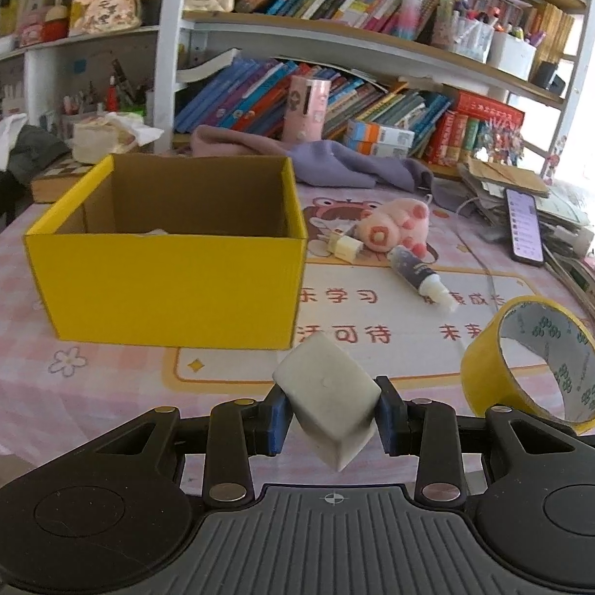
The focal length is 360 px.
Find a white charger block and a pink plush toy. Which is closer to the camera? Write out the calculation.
White charger block: at (333, 398), depth ≈ 12.4 cm
Pink plush toy: at (401, 221), depth ≈ 48.0 cm
Depths: 12.4 < 48.0
Closer to the camera: white charger block
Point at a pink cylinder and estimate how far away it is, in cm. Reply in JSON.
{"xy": [306, 103], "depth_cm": 64.3}
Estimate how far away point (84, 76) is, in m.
0.709
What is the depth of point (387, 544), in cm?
4.8
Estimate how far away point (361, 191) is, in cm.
69.5
